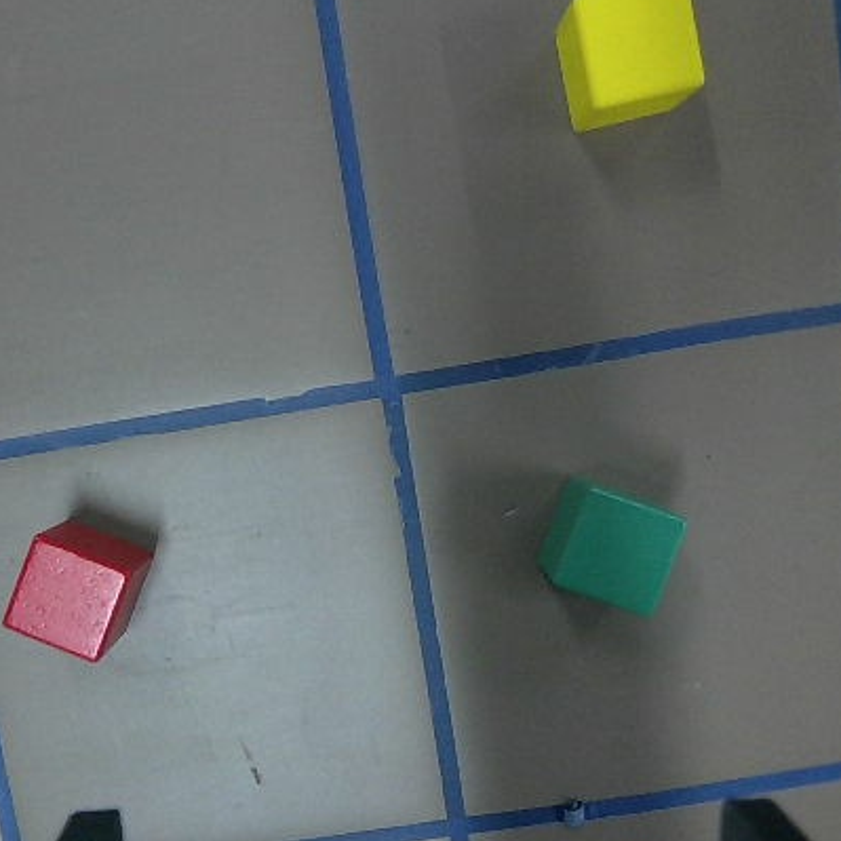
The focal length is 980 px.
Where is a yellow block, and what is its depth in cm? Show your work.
Position in the image: (631, 55)
Edge pixels: (561, 67), (696, 35)
Apparent size = sqrt((696 - 561)^2 + (67 - 35)^2) = 139 px
Physical size ≈ 6.1 cm
Distance from the camera = focal length * physical size / apparent size = 980 * 6.1 / 139 = 43.0 cm
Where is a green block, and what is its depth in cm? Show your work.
Position in the image: (612, 544)
Edge pixels: (552, 527), (671, 568)
Apparent size = sqrt((671 - 552)^2 + (568 - 527)^2) = 126 px
Physical size ≈ 5.8 cm
Distance from the camera = focal length * physical size / apparent size = 980 * 5.8 / 126 = 45.1 cm
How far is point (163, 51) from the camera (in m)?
0.48
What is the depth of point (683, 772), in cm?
51.8
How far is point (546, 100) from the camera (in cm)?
47.5
